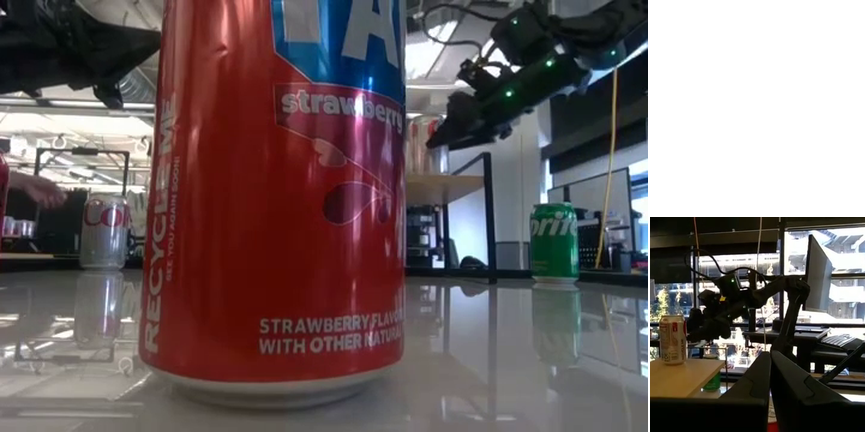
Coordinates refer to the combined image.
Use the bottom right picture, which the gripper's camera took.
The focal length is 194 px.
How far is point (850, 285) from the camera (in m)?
3.04
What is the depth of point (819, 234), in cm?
302.5
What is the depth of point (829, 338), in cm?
126.2
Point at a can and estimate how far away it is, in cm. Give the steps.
Pixel: (672, 339)
Opposite edges: (660, 340), (686, 339)
Span in the image = √((686 - 660)² + (340 - 339)²) = 26 px
Physical span ≈ 6.3 cm
Depth = focal length · physical span / span in the image = 194 · 6.3 / 26 = 47.0 cm
